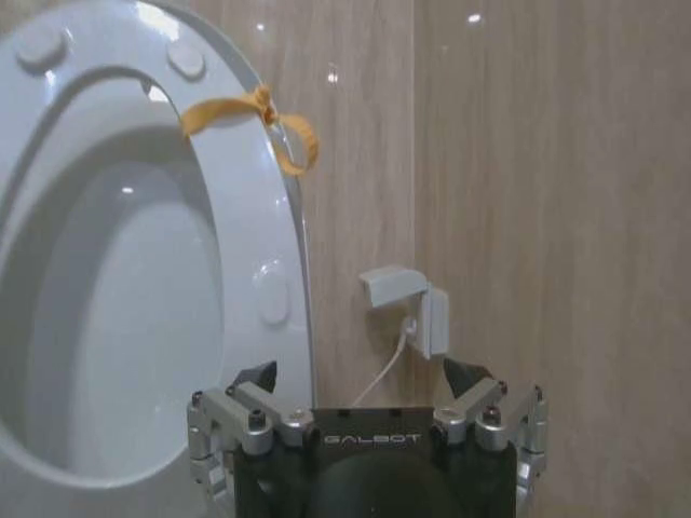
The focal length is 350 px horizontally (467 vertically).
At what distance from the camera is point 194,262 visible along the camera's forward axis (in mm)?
417

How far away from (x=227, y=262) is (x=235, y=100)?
0.427 feet

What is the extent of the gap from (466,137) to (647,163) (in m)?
0.320

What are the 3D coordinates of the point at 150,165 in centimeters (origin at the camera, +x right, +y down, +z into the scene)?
(-24.1, -8.9, 41.6)

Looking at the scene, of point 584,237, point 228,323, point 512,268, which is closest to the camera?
point 228,323

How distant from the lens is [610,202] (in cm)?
37.5

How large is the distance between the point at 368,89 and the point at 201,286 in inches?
19.58

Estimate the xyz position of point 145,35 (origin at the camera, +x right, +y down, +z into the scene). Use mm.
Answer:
(-217, -181, 363)

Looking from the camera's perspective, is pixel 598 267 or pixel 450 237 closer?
pixel 598 267

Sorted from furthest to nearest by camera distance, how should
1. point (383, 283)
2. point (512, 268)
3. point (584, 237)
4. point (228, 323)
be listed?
point (383, 283) → point (512, 268) → point (584, 237) → point (228, 323)

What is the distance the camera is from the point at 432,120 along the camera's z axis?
752mm

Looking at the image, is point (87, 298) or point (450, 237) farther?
point (450, 237)

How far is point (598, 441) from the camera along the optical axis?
0.393 m

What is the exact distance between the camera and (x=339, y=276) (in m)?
0.723

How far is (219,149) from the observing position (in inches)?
14.02

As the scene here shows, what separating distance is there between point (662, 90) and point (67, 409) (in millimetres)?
632

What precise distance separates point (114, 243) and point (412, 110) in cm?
59.5

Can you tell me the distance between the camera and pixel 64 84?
1.104 feet

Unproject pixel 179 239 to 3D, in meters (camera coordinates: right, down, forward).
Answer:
(-0.207, -0.024, 0.418)

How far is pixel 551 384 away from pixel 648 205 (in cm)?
20.1

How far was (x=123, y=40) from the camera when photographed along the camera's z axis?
0.357 m

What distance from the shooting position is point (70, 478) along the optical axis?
0.992 feet
